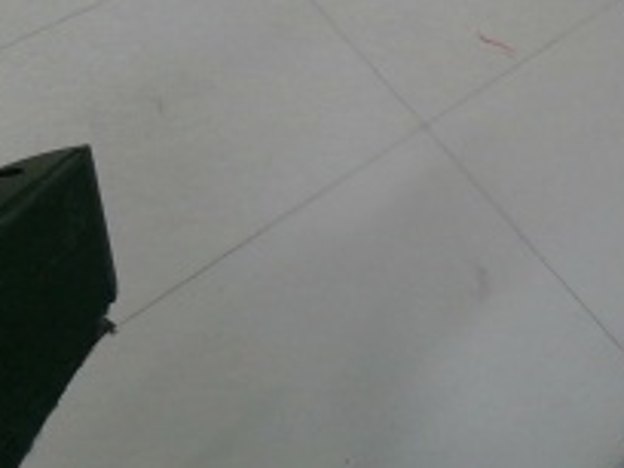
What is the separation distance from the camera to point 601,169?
197 millimetres

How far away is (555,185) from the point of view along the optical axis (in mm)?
194

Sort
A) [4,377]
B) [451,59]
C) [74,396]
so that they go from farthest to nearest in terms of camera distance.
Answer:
[451,59], [74,396], [4,377]

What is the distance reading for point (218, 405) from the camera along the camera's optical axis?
16.6cm

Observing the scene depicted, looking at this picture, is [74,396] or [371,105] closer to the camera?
[74,396]

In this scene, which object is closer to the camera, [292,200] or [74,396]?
[74,396]

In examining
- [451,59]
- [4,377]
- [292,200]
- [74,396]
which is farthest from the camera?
[451,59]

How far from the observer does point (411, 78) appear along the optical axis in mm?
207

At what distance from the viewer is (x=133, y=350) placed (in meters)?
0.17

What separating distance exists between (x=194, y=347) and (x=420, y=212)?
72 millimetres

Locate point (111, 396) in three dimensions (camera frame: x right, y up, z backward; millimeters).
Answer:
(-48, -39, -166)

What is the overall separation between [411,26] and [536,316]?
0.10m

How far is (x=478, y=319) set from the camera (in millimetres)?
177

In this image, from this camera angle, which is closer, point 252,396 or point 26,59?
point 252,396

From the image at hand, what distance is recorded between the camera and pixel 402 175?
0.634 ft

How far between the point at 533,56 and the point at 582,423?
0.12 metres

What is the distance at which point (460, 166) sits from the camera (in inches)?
7.68

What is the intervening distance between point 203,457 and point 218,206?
6.6 cm

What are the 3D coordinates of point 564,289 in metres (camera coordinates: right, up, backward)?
(0.072, -0.016, -0.181)

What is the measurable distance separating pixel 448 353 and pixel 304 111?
0.272 ft

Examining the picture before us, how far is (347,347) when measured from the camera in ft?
0.57

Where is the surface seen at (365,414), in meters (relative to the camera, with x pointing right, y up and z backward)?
(0.014, -0.045, -0.166)

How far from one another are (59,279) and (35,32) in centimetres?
15.2
